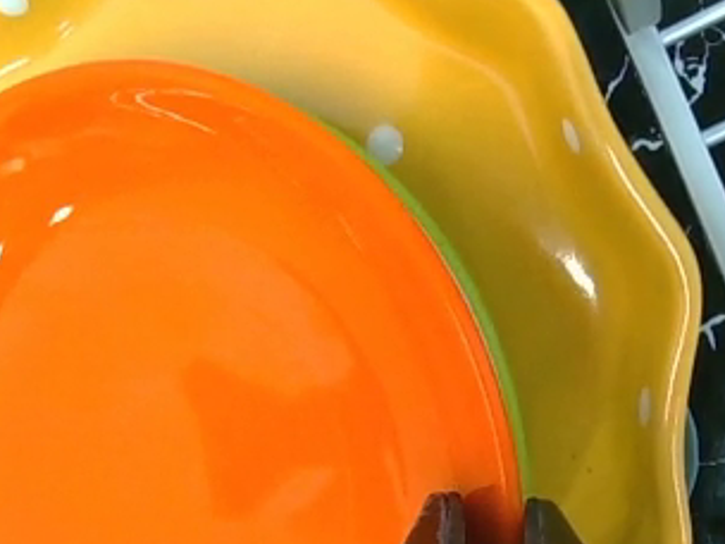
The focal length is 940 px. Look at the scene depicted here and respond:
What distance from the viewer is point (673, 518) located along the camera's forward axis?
0.143 metres

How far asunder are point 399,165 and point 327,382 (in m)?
0.042

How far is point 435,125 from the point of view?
175mm

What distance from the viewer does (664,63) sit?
179 mm

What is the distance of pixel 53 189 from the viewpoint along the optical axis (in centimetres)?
18.9

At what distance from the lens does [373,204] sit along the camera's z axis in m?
0.152

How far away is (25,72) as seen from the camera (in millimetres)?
213

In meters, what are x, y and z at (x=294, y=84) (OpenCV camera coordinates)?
(-0.012, -0.035, 0.188)

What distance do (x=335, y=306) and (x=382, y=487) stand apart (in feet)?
0.109

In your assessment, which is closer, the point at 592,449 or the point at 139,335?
the point at 592,449

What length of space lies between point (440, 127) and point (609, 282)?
43 mm

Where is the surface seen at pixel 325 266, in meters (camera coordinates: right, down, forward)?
(-0.006, -0.001, 0.169)

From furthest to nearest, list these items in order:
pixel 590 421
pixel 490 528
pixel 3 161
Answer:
pixel 3 161, pixel 590 421, pixel 490 528

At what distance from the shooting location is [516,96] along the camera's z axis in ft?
0.547

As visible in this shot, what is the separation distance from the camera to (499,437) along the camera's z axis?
0.455 ft

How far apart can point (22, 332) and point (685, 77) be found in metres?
0.171

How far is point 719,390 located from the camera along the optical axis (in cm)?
23.1

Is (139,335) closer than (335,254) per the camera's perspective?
No

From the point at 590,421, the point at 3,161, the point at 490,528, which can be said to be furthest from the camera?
the point at 3,161

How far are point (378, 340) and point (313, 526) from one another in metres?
0.038

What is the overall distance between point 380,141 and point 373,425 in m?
0.053

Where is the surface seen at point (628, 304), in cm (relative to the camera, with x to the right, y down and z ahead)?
(4.5, 0.5, 15.4)

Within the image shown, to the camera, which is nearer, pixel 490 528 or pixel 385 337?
pixel 490 528
